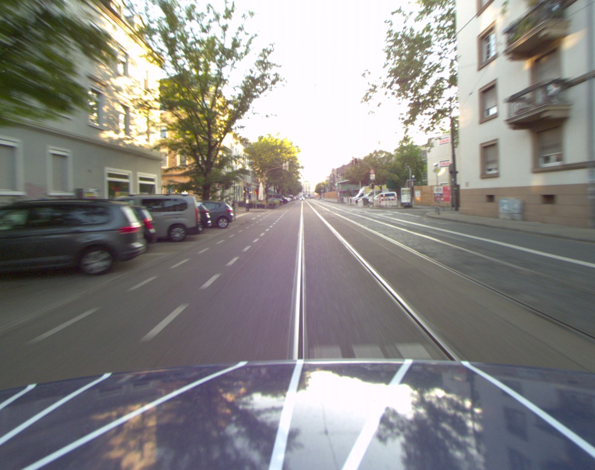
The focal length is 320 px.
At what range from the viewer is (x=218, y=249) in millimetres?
11083

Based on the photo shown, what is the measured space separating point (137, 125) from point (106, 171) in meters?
4.71

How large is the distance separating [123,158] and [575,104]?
72.7 feet

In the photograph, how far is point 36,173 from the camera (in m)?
12.8

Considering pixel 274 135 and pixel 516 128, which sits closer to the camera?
pixel 516 128

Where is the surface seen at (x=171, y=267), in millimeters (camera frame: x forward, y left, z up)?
(8582, 3299, -800)

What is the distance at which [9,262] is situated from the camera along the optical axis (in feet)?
20.8

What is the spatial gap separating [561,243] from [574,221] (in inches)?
127

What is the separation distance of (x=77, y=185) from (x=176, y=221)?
6909 mm

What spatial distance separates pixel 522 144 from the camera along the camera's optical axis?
579 inches

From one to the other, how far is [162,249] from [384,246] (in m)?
7.49

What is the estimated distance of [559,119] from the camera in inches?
474

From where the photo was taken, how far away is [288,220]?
23281 millimetres

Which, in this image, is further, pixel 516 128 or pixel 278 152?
pixel 278 152

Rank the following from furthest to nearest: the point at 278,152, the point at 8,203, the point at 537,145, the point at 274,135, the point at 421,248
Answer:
1. the point at 274,135
2. the point at 278,152
3. the point at 537,145
4. the point at 8,203
5. the point at 421,248

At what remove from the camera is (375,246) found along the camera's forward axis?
406 inches

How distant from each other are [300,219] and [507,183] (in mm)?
12568

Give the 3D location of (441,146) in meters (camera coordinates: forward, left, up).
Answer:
(38.97, -18.04, 11.11)

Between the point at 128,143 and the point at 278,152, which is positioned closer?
the point at 128,143

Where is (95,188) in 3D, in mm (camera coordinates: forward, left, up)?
(16418, 10364, 2454)

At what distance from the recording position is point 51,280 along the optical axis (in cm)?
721

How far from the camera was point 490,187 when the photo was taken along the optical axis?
17650mm

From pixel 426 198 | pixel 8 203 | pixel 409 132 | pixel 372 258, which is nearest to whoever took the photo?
pixel 372 258
